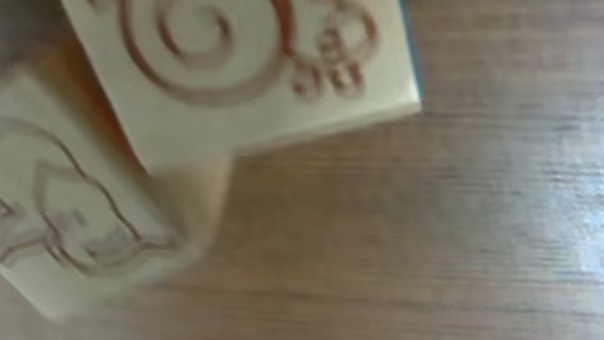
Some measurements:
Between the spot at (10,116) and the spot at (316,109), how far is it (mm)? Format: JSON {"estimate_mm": 35}
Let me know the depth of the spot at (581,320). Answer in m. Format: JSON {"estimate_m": 0.115}
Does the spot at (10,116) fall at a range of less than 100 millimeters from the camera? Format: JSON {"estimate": true}
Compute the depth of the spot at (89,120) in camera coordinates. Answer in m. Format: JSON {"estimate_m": 0.065}
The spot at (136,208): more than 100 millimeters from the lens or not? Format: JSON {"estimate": false}
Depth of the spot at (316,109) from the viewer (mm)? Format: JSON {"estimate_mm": 61}
